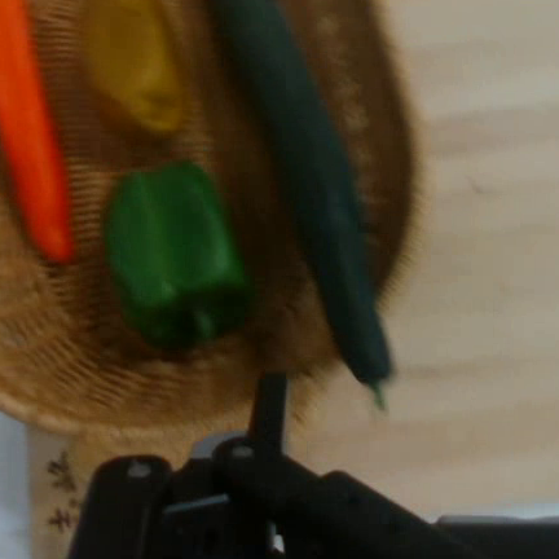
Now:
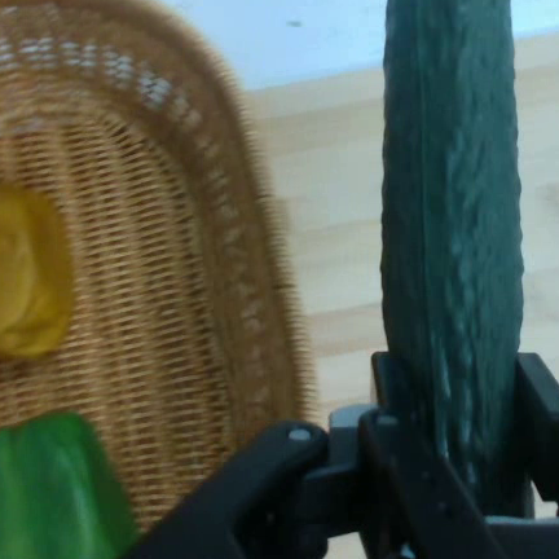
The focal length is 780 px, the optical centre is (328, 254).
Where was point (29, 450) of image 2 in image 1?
[165, 184]
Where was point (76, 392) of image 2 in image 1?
hidden
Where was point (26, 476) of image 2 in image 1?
[163, 202]
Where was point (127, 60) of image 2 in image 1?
out of view
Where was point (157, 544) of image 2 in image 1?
on the gripper
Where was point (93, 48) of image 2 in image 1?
out of view
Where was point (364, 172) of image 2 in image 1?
[449, 6]
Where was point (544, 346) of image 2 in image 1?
out of view
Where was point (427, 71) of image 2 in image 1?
out of view
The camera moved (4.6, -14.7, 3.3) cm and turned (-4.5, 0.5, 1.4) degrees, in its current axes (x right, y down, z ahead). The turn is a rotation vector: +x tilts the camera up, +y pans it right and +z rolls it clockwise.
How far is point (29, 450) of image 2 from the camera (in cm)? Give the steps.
In image 1: (165, 184)
Lens distortion: small
Without the rotation = (165, 184) rotated by (4.5, -0.5, -1.4) degrees = (154, 126)
Parallax in y = 126 - 450 = -324 px
Pixels from centre = 126 - 254 = -128 px
Depth = (focal length * move down - pixels from centre * move ahead) / parallax = (780 * (-14.7) - (-128) * 3.3) / (-324) = (-11466 - (-422.4)) / (-324) = -11043.6 / (-324) = 34.1 cm
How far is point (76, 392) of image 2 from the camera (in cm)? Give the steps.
In image 1: hidden, so can't triangulate
Depth ≈ 40.9 cm
